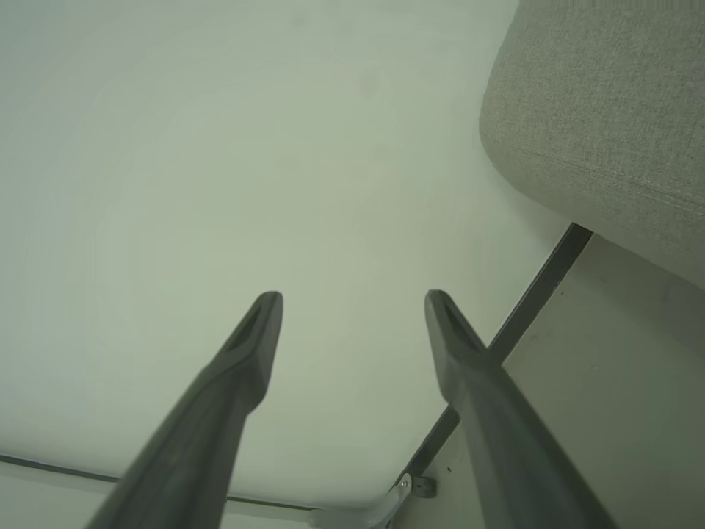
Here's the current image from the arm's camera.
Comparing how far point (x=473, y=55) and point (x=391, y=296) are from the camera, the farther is point (x=391, y=296).
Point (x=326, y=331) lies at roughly 0.668 m from the camera.
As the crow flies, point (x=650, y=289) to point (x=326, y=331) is 0.520 m.
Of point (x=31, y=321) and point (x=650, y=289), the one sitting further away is point (x=31, y=321).
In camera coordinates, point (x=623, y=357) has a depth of 0.503 m.
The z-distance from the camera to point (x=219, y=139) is 0.511 m.
